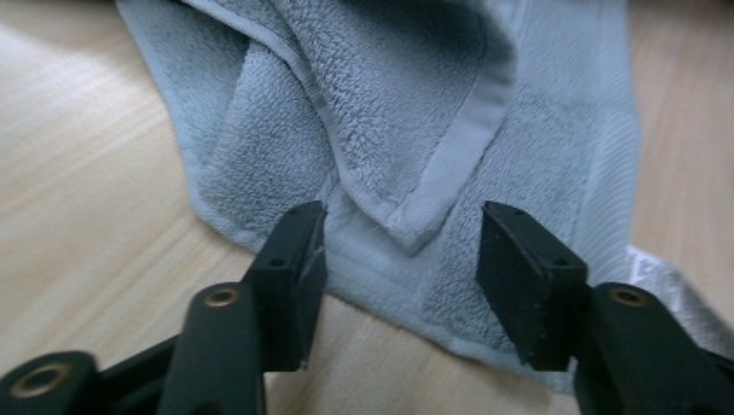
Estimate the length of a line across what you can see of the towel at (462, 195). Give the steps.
Actual size ≈ 14.7 cm
Opposite edges: (191, 195), (632, 195)
Size in the image = 632 − 191 = 441 px
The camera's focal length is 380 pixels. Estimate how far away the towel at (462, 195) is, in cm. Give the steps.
Depth = focal length × actual size ÷ size in the image = 380 × 14.7 ÷ 441 = 12.7 cm
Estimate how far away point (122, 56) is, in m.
0.155
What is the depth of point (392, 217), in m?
0.116
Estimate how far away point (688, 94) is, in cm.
18.3
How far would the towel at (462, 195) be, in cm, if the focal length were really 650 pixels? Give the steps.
Depth = focal length × actual size ÷ size in the image = 650 × 14.7 ÷ 441 = 21.7 cm
